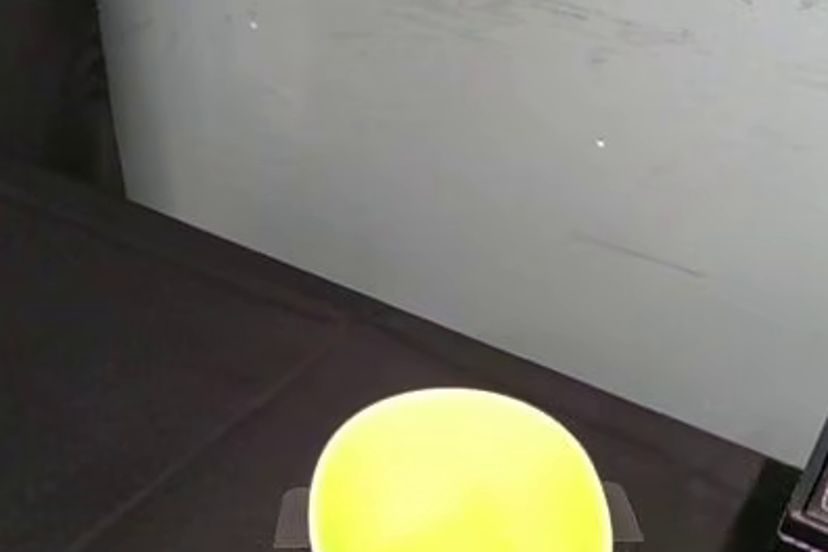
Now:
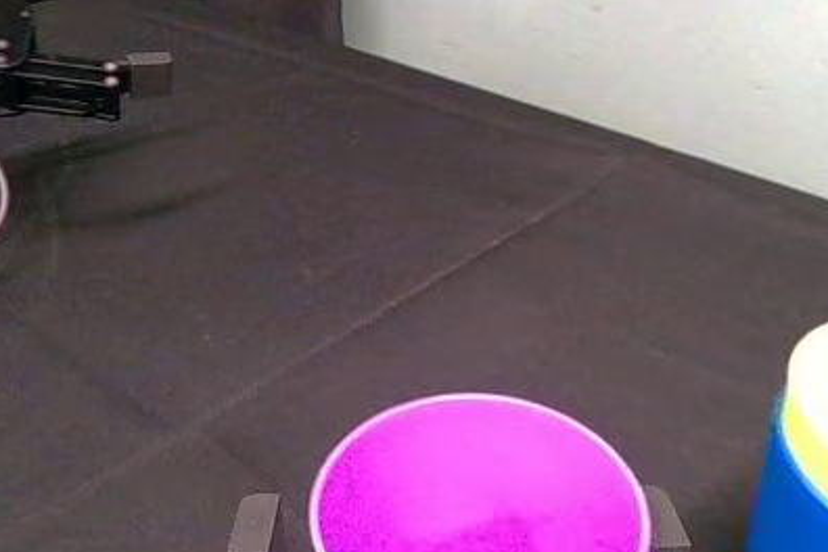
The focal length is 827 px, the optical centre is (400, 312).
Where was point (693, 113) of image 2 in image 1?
[450, 226]
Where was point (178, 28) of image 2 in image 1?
out of view
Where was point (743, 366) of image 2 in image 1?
out of view
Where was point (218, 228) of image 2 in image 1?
out of view
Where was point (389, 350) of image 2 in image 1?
out of view
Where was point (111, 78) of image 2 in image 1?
out of view
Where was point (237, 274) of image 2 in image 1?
out of view
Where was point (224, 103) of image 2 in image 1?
out of view
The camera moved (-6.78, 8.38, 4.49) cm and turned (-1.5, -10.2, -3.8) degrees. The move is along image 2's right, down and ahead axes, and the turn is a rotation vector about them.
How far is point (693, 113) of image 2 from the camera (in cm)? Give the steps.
Match in image 1: (450, 226)
Lens distortion: small
Corrected for the turn = (450, 226) rotated by (1.5, 10.2, 3.8) degrees = (608, 210)
Disparity in y = 210 - 113 = 97 px
Pixels from centre = 210 - 312 = -102 px
Depth = (focal length · move down - pixels from centre · move ahead) / disparity = (827 · 8.38 - (-102) · 4.49) / 97 = (6930.26 - (-457.98)) / 97 = 7388.24 / 97 = 76.2 cm
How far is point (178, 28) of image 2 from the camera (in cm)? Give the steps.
Match in image 1: out of view, so can't triangulate
Depth by eye ≈ 70.5 cm
